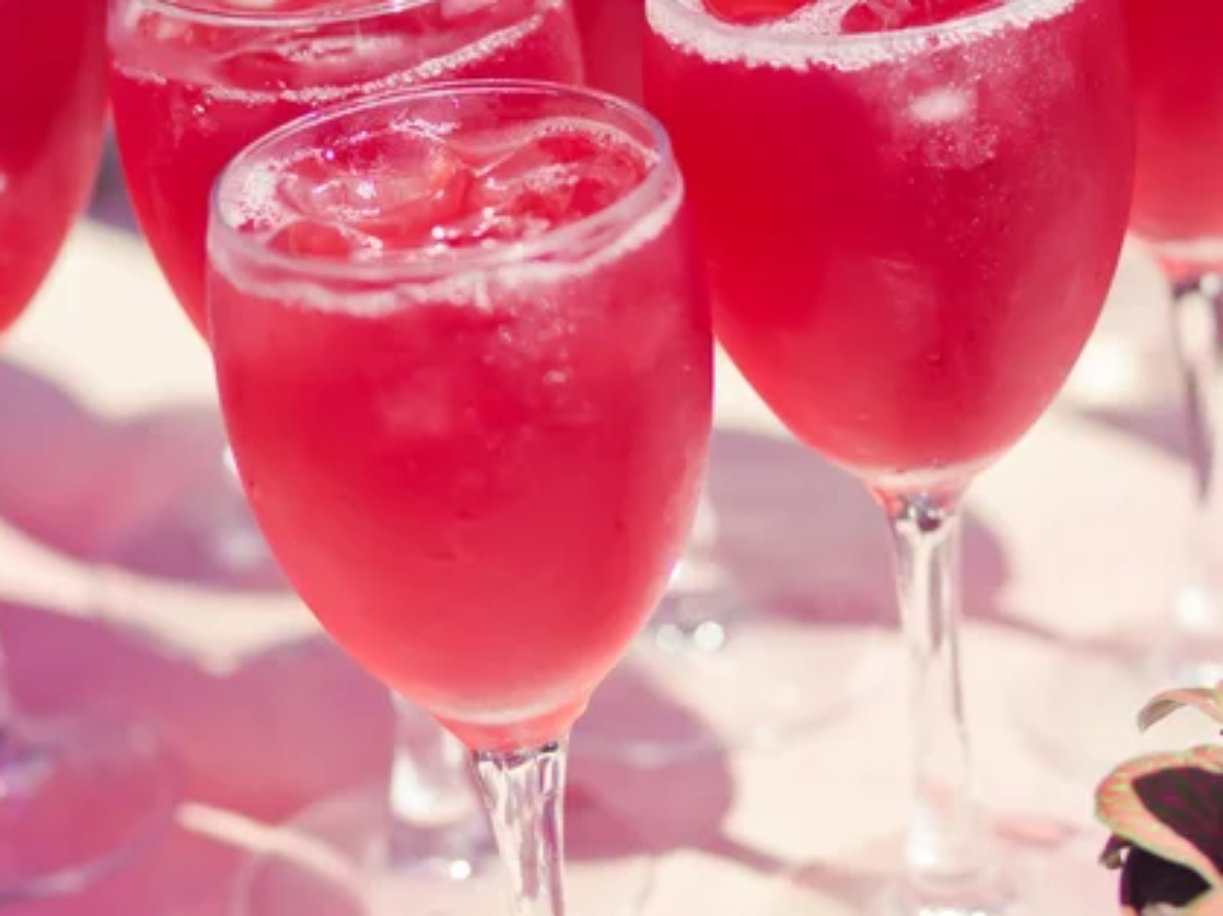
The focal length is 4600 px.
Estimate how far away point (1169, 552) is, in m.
0.785
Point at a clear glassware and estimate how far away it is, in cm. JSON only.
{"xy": [909, 351], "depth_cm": 66.1}
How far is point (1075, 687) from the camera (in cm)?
75.3
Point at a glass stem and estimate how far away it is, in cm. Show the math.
Location: (938, 713)
Edges: (920, 497), (955, 911)
Apparent size = √((955 − 920)² + (911 − 497)²) = 415 px
Physical size ≈ 6.4 cm
Depth = focal length × physical size / apparent size = 4600 × 6.4 / 415 = 70.9 cm
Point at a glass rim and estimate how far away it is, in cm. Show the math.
Location: (453, 261)
Edges: (208, 214), (675, 156)
Apparent size = √((675 − 208)² + (214 − 156)²) = 471 px
Physical size ≈ 6.3 cm
Depth = focal length × physical size / apparent size = 4600 × 6.3 / 471 = 61.5 cm
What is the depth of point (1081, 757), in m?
0.736
